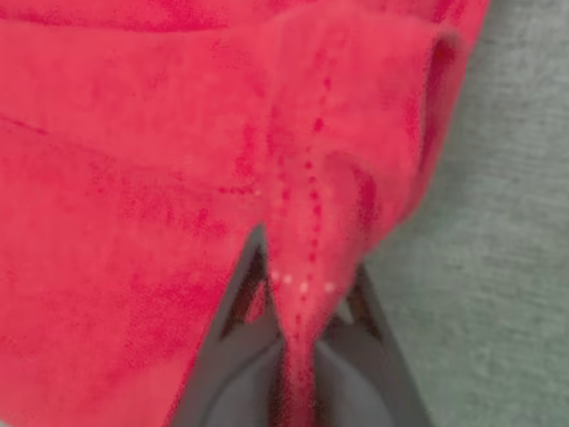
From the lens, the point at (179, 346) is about 126 millimetres away.
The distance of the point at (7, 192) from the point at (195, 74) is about 49 millimetres.
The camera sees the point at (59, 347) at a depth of 132 millimetres.
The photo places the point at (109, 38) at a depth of 127 millimetres.
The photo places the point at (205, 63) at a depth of 120 millimetres.
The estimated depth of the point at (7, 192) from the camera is 137 millimetres.
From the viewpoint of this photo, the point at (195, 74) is 121 millimetres away.
